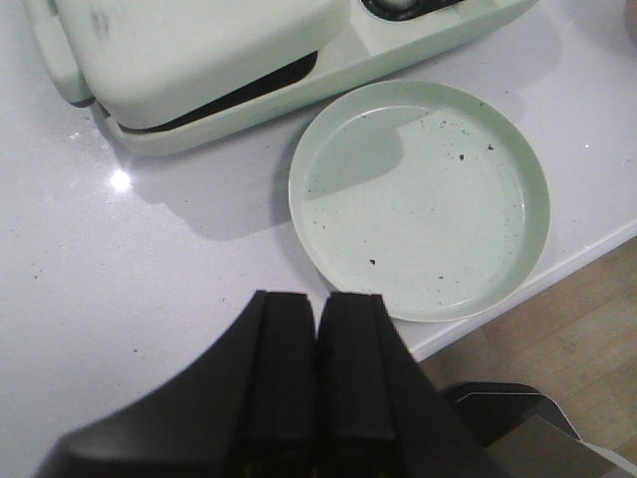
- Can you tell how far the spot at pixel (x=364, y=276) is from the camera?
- 344 mm.
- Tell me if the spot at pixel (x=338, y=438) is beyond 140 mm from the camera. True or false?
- False.
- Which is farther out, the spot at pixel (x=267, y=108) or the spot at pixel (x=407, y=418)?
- The spot at pixel (x=267, y=108).
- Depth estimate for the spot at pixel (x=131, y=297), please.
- 334 mm.
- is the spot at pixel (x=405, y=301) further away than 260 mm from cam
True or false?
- True.
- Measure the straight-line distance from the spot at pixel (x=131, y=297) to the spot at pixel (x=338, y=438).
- 295 mm.
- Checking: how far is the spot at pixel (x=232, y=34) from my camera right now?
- 277 mm.
